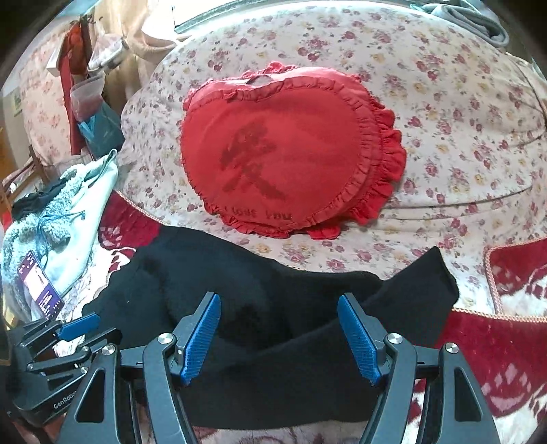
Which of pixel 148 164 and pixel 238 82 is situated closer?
pixel 238 82

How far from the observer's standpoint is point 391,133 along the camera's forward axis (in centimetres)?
26.0

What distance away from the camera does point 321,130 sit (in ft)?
0.859

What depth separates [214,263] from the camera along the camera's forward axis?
0.852ft

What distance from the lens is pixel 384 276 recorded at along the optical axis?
0.280 metres

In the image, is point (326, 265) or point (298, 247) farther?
point (298, 247)

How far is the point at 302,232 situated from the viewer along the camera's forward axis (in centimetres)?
38.9

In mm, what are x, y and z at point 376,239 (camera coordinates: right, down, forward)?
(191, -4, 366)

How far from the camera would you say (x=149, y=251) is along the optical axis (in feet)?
0.958

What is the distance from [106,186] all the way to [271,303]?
0.559 metres

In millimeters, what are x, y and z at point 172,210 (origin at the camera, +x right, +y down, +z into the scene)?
(-270, -84, 502)

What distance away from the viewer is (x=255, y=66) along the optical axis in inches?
13.96

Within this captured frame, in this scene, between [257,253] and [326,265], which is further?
[257,253]

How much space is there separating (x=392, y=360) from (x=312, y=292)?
0.354ft

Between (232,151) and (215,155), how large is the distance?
3.7 cm

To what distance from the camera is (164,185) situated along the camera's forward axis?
0.536m

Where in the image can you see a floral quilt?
[444,113]

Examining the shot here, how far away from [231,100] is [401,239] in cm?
39.5
